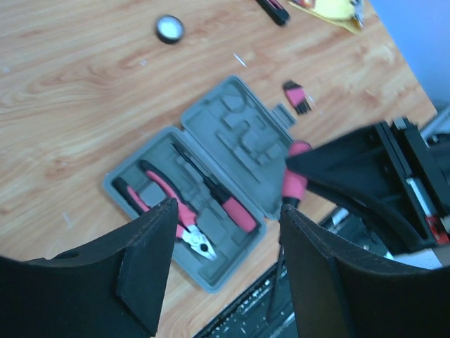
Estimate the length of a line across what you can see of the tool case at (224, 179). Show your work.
Physical span ≈ 18.1 cm
Opposite edges: (171, 126), (264, 218)
Apparent span = √((264 − 171)² + (218 − 126)²) = 131 px
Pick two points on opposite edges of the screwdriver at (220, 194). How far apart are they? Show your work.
Physical span ≈ 15.8 cm
Opposite edges: (175, 144), (253, 229)
Apparent span = √((253 − 175)² + (229 − 144)²) = 115 px
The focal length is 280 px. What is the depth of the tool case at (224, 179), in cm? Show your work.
Distance from the camera = focal length × physical span / apparent span = 280 × 18.1 / 131 = 38.7 cm
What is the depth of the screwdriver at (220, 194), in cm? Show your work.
Distance from the camera = focal length × physical span / apparent span = 280 × 15.8 / 115 = 38.5 cm
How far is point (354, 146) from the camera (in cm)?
23.3
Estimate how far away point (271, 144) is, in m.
0.432
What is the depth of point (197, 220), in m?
0.362
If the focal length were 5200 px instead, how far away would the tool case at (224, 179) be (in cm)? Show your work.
Distance from the camera = focal length × physical span / apparent span = 5200 × 18.1 / 131 = 718.5 cm
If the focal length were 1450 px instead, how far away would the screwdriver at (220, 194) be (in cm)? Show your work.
Distance from the camera = focal length × physical span / apparent span = 1450 × 15.8 / 115 = 199.2 cm
